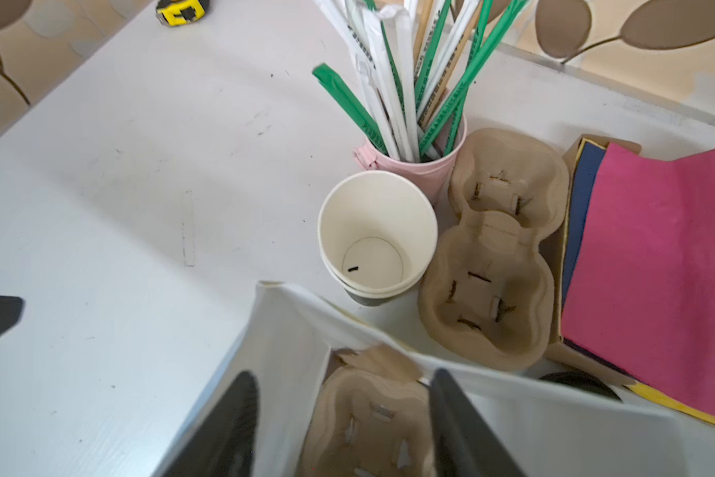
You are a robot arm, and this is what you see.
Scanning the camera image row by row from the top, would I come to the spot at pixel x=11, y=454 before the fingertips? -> No.
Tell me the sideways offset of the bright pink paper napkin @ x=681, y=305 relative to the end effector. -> Estimate: 27.7 centimetres right.
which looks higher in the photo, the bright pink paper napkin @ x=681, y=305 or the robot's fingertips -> In the photo, the bright pink paper napkin @ x=681, y=305 appears higher than the robot's fingertips.
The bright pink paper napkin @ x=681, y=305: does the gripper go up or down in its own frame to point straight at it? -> Go down.
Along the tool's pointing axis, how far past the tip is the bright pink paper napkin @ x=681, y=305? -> About 15.7 centimetres, forward only.
